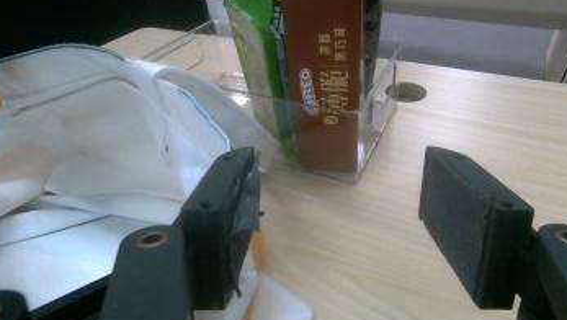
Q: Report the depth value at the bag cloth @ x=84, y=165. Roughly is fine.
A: approximately 332mm
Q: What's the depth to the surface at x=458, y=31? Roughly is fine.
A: approximately 2002mm
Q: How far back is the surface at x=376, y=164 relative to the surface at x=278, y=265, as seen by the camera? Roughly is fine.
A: approximately 70mm
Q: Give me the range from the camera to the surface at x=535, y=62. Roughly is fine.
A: approximately 1658mm
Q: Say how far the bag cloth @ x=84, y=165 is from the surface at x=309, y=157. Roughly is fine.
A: approximately 203mm
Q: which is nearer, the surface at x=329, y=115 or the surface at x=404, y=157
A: the surface at x=329, y=115
